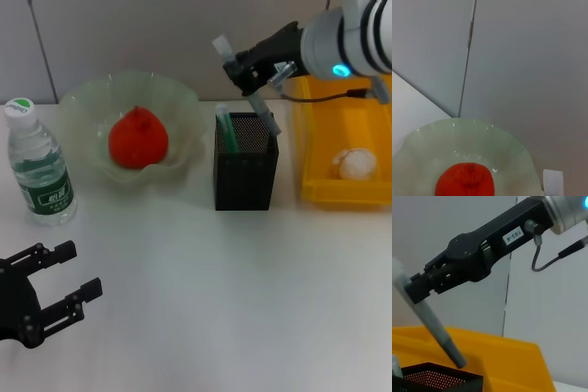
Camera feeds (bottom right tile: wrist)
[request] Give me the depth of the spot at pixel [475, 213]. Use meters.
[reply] 0.816 m
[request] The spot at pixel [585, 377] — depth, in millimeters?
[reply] 906 mm
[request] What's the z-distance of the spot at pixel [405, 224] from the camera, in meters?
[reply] 0.643 m
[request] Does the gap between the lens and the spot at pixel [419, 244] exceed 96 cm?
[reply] No
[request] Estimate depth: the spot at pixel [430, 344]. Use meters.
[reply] 0.529 m
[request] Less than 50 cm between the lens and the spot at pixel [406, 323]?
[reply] No
